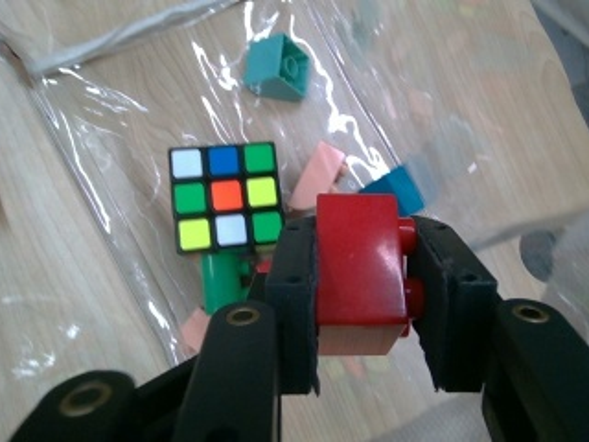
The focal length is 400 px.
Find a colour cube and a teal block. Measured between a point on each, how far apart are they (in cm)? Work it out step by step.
Colour cube: pixel (227, 201), depth ≈ 20.6 cm
Teal block: pixel (278, 61), depth ≈ 25.2 cm
Gap in the image plane ≈ 9.3 cm
Depth gap = 25.2 − 20.6 = 4.6 cm
Straight-line distance = √(gap in the image plane² + depth gap²) = √(9.3² + 4.6²) = 10.4 cm
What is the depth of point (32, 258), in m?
0.23
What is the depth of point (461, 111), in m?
0.31
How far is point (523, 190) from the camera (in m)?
0.31
